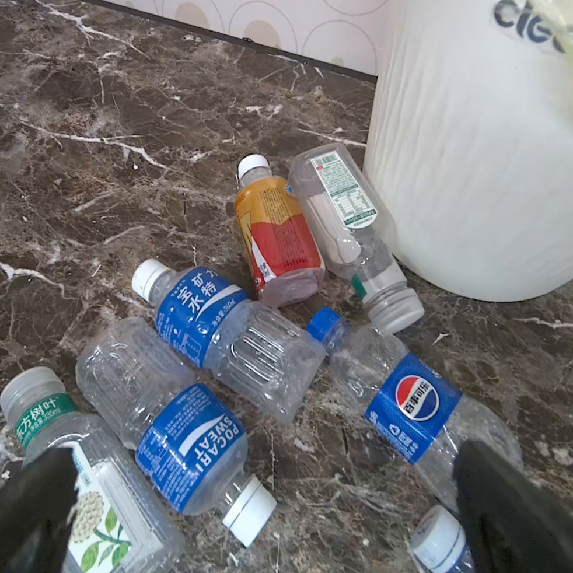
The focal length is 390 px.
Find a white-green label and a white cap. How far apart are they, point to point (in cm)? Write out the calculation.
White-green label: pixel (353, 204), depth ~ 32.6 cm
White cap: pixel (248, 515), depth ~ 23.7 cm
Difference in the image plane ~ 20.2 cm
Depth difference = 32.6 - 23.7 = 8.9 cm
Straight-line distance = sqrt(difference in the image plane**2 + depth difference**2) = sqrt(20.2**2 + 8.9**2) = 22.1 cm
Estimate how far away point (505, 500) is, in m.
0.071
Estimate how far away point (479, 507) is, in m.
0.081
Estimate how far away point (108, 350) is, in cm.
27.2
